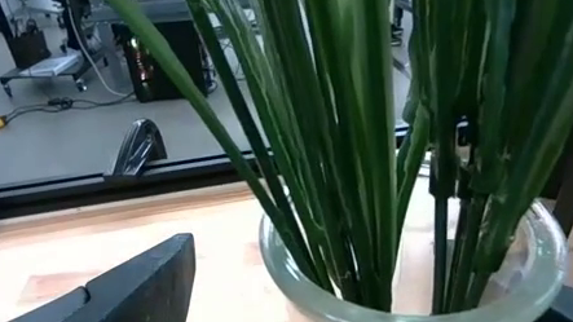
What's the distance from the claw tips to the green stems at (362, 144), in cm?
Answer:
4.9cm
